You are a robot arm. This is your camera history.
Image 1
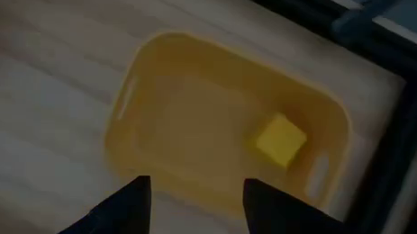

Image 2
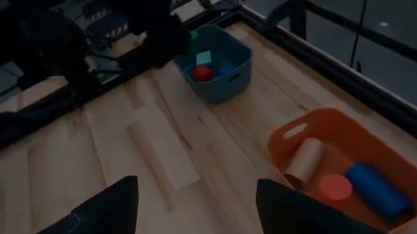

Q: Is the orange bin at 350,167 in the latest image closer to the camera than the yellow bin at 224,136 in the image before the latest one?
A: no
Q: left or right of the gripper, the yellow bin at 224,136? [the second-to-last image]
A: right
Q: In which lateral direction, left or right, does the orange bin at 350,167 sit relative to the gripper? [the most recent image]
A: right
